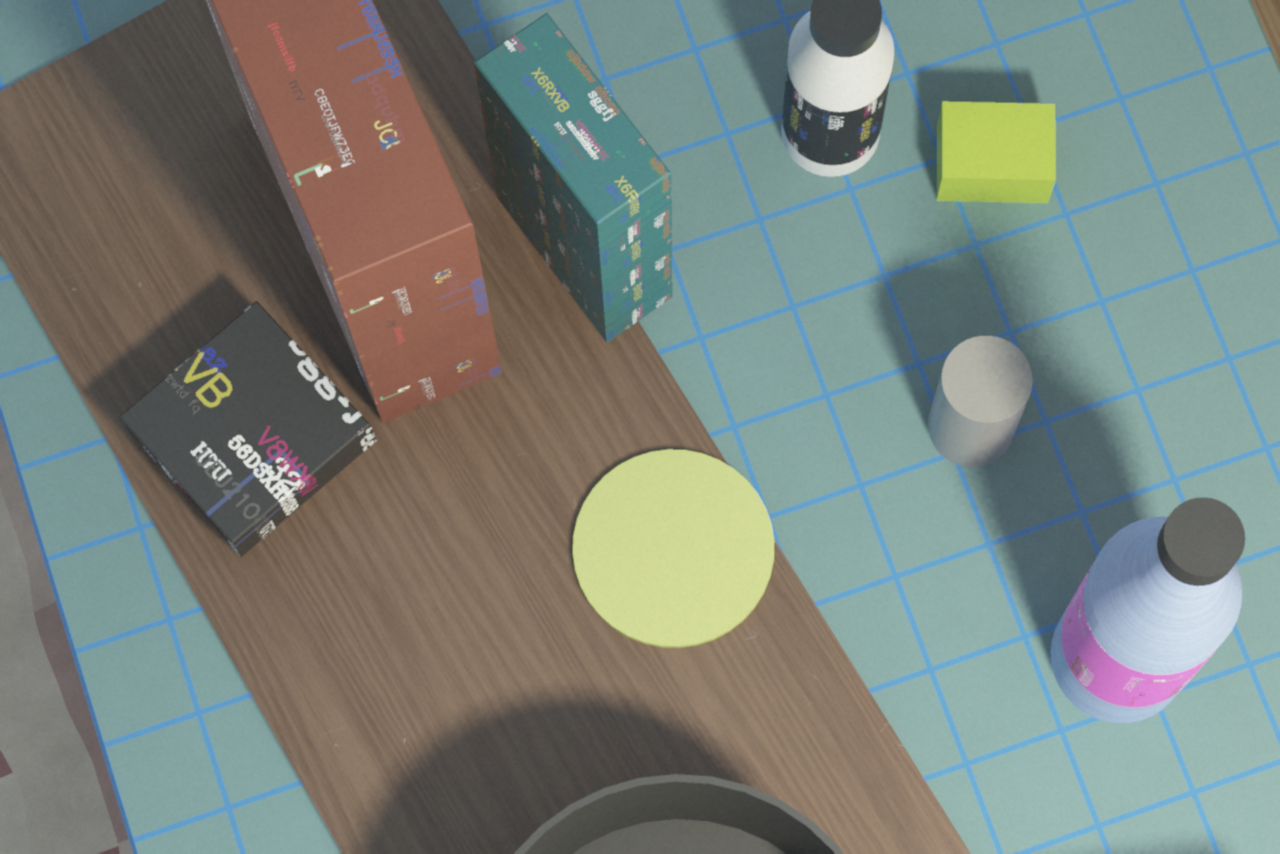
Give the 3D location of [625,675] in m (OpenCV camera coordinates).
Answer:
(-0.006, 0.109, 1.368)

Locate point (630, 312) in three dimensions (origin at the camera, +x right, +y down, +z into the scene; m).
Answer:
(-0.004, -0.051, 1.389)

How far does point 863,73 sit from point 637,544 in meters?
0.231

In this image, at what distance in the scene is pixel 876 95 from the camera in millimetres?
1348

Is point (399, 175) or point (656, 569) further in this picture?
point (656, 569)

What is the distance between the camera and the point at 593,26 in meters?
1.451

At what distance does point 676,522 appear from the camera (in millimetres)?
1382

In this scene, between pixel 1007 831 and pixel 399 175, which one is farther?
pixel 1007 831

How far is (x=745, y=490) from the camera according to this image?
138.5cm

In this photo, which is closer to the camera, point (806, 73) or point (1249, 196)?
point (806, 73)

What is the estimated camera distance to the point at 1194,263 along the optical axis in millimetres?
1417

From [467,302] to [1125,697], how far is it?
0.321 meters

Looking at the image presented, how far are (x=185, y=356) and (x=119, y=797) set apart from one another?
0.201 metres

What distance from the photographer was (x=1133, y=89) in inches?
56.67

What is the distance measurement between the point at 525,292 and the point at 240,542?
0.570 feet

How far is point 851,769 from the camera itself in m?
1.356

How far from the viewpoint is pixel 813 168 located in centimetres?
142.4
